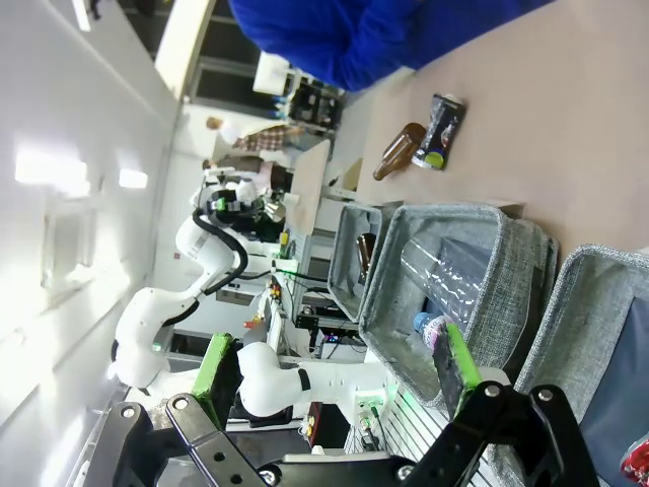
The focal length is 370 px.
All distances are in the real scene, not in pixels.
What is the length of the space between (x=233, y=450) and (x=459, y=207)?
1.296 ft

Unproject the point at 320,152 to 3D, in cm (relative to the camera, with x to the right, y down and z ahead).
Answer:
(-2.7, -58.8, 217.8)

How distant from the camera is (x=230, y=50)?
513.1 centimetres

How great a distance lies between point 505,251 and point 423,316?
0.251m

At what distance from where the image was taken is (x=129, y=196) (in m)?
3.535

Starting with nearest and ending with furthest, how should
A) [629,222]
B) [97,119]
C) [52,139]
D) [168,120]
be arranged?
[629,222]
[52,139]
[97,119]
[168,120]

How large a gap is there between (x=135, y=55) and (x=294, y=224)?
8.543 ft

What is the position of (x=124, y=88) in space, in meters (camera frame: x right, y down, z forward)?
(-1.961, -1.574, 2.991)

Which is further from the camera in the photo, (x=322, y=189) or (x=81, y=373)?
(x=81, y=373)

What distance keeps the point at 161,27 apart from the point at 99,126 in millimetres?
2575

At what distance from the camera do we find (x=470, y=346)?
333 millimetres

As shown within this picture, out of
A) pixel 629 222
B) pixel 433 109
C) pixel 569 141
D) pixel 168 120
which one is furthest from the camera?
pixel 168 120

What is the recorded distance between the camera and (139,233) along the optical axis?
3.955 meters

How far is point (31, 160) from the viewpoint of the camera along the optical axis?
177.3 centimetres

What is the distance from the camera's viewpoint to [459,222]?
1.725 ft

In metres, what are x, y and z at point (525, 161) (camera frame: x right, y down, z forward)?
(0.259, -0.114, 0.420)

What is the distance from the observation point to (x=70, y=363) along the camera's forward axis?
95.85 inches

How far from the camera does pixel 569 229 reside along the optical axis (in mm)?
340

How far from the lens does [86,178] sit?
2.572 meters

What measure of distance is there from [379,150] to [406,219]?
399mm

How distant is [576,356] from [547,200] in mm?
186

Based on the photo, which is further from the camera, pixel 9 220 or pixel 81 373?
pixel 81 373

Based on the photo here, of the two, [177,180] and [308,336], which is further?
[177,180]
